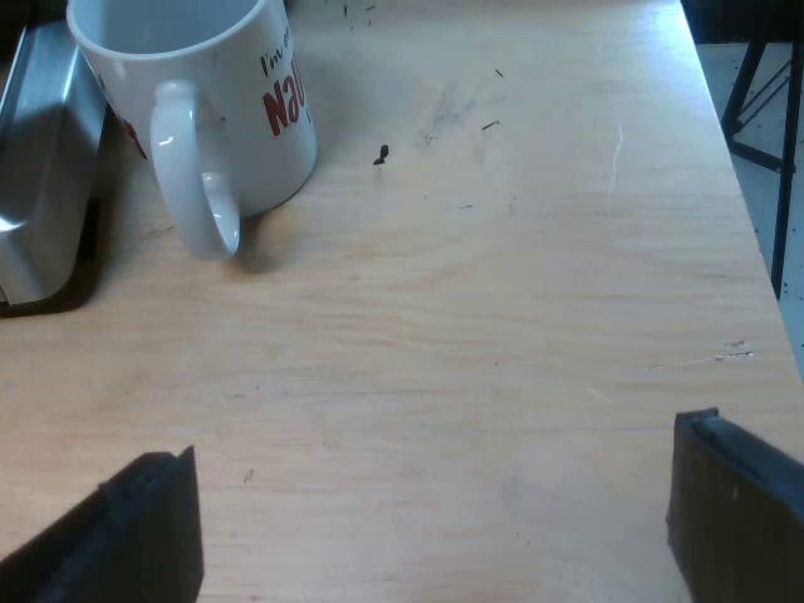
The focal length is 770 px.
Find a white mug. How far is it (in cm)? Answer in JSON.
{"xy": [199, 78], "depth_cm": 28.9}
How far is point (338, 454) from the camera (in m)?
0.295
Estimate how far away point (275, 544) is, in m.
0.278
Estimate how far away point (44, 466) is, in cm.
30.1
